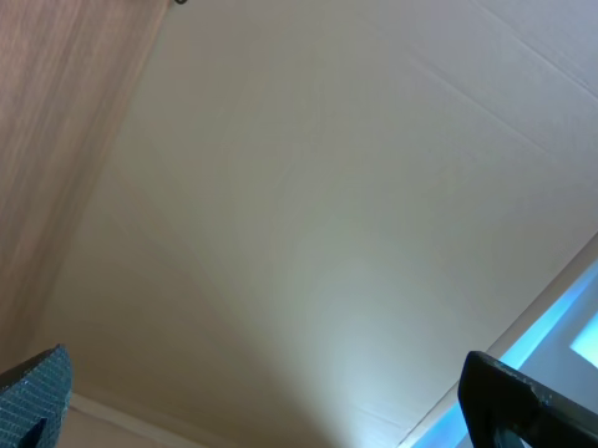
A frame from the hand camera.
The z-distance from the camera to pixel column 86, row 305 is 64.6 centimetres.
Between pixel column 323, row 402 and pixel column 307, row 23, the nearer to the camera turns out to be pixel column 307, row 23.
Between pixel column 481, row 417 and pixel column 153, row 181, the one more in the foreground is pixel column 481, row 417.
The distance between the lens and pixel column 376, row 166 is 60.9 centimetres.
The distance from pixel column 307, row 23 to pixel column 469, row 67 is 23.0 centimetres.
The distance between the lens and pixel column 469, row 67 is 57.0 centimetres.
